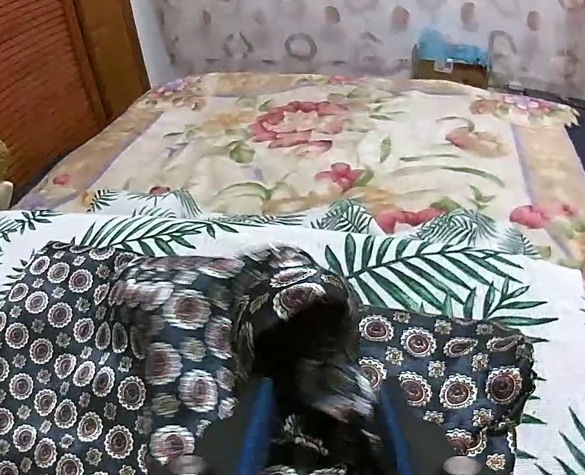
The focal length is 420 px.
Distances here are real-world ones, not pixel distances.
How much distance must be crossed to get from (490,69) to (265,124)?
110.6cm

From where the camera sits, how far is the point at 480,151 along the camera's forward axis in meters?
0.879

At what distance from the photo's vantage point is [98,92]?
117.2 cm

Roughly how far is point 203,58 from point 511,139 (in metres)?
1.606

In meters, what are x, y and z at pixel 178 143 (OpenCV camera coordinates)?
(-0.294, -0.244, 1.031)

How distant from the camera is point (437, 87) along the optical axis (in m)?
1.166

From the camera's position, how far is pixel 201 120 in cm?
112.6

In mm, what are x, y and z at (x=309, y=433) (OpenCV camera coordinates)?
(5, 65, 127)

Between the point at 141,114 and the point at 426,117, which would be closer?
the point at 426,117

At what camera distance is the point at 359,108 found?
109.0 cm

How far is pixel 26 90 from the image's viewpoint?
910 millimetres

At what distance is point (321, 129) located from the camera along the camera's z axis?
3.343ft

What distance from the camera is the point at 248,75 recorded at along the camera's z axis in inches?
53.31

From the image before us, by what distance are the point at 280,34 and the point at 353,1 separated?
0.374 m

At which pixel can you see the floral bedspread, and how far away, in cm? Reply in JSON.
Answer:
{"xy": [327, 140], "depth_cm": 97.2}

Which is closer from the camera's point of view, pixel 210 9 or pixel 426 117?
pixel 426 117

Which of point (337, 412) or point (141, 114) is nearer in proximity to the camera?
point (337, 412)

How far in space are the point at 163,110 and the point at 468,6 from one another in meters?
1.295
